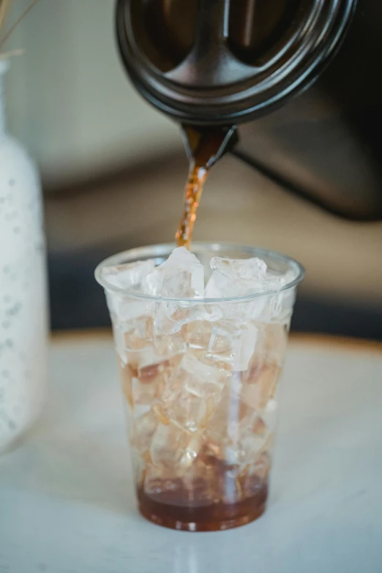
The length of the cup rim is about 9.9 centimeters.
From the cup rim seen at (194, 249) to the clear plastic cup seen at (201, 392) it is 10.0 centimeters.
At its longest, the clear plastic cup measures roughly 12.2 centimeters.
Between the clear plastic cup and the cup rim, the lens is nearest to the clear plastic cup.
